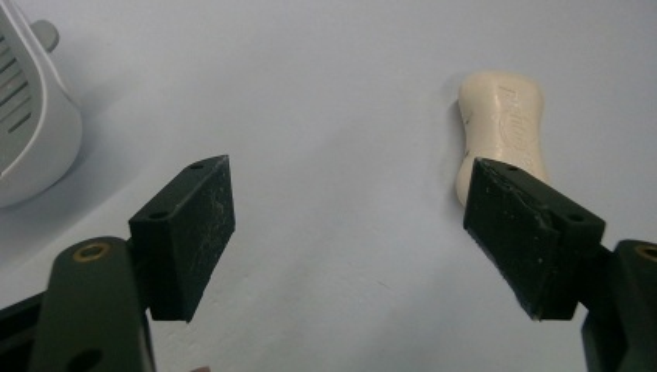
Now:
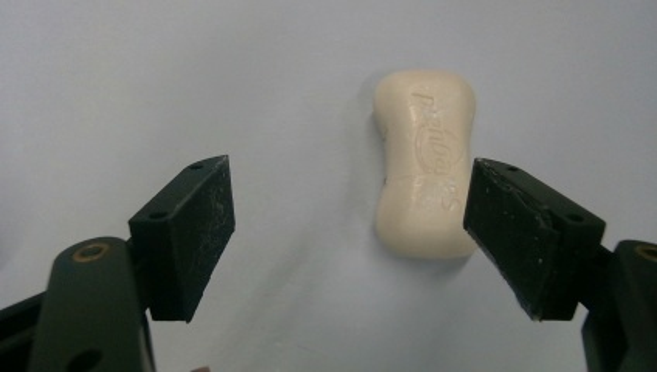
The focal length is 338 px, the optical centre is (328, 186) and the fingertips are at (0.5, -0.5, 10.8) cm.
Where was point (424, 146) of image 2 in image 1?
[506, 126]
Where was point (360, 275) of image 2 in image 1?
[436, 231]
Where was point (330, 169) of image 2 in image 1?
[416, 143]
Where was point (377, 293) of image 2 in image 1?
[449, 248]
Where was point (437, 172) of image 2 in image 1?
[517, 148]
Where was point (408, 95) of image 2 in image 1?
[494, 86]
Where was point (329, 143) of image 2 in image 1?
[416, 122]
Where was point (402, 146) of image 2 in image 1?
[486, 125]
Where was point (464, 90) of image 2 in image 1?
[538, 90]
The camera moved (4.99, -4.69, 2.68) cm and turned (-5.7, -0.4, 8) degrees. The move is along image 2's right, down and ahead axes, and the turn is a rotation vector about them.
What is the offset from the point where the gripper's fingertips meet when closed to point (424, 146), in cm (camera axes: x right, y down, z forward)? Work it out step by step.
In image 1: (506, 126)
Lens distortion: small
With the camera's turn undone = (506, 126) rotated by (5.7, 0.4, -8) degrees = (501, 65)
Parallax in y = 65 − 146 = -81 px
Pixels from centre = 65 − 186 = -121 px
Depth = (focal length × move down − pixels from centre × move ahead) / parallax = (338 × (-4.69) − (-121) × 2.68) / (-81) = (-1585.22 − (-324.28)) / (-81) = -1260.94 / (-81) = 15.6 cm
Right of the camera = (x − centre x) × depth / focal length = (424 − 328) × 15.6 / 338 = 4.4 cm
Down from the camera = (y − centre y) × depth / focal length = (146 − 186) × 15.6 / 338 = -1.8 cm
From the fingertips = (right, down, depth) − fingertips = (4.4, -1.8, 15.6) − (0.5, -0.5, 10.8) = (3.9, -1.3, 4.8) cm
Between the fingers? no
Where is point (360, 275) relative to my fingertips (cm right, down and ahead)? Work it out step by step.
In image 1: (436, 231)
Lens distortion: small
With the camera's turn undone = (436, 231) rotated by (5.7, 0.4, -8) degrees = (441, 182)
Parallax in y = 182 − 275 = -93 px
Pixels from centre = 182 − 186 = -4 px
Depth = (focal length × move down − pixels from centre × move ahead) / parallax = (338 × (-4.69) − (-4) × 2.68) / (-93) = (-1585.22 − (-10.72)) / (-93) = -1574.5 / (-93) = 16.9 cm
Right of the camera = (x − centre x) × depth / focal length = (360 − 328) × 16.9 / 338 = 1.6 cm
Down from the camera = (y − centre y) × depth / focal length = (275 − 186) × 16.9 / 338 = 4.4 cm
From the fingertips = (right, down, depth) − fingertips = (1.6, 4.4, 16.9) − (0.5, -0.5, 10.8) = (1.1, 4.9, 6.1) cm
Between the fingers? no
